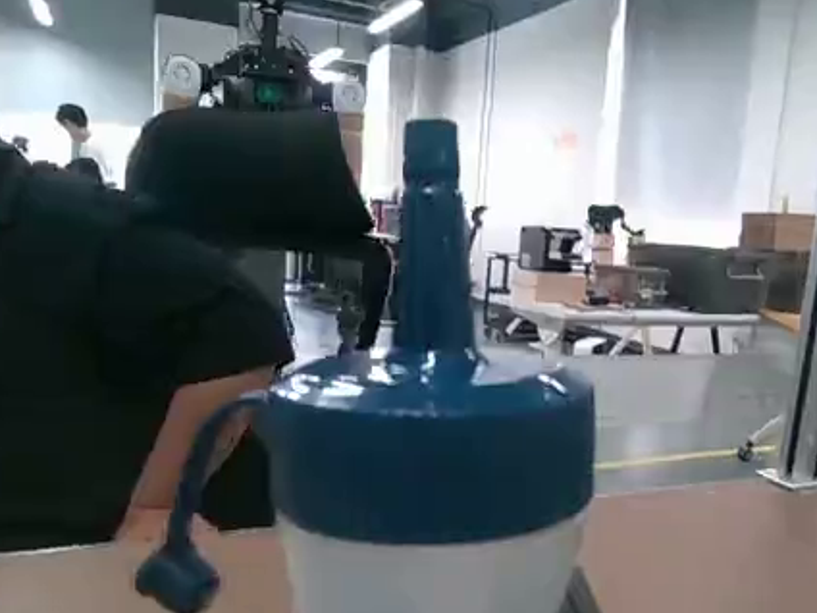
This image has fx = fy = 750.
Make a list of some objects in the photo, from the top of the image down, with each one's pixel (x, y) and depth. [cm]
1. cardboard box: [760, 230]; 296.6 cm
2. cardboard box: [553, 288]; 248.6 cm
3. white table: [552, 320]; 233.1 cm

